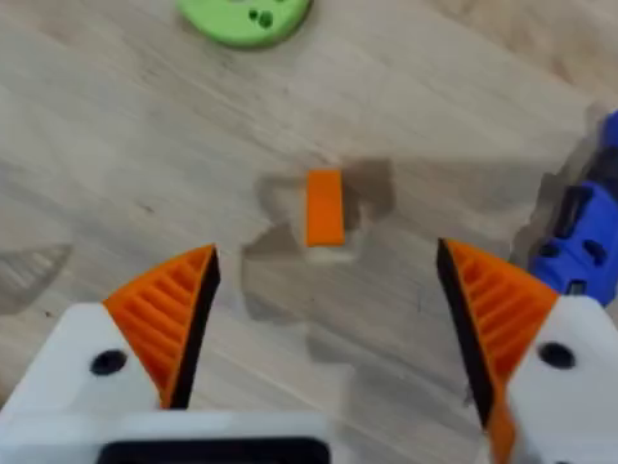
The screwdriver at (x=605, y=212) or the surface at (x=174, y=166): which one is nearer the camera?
The closer one is the screwdriver at (x=605, y=212).

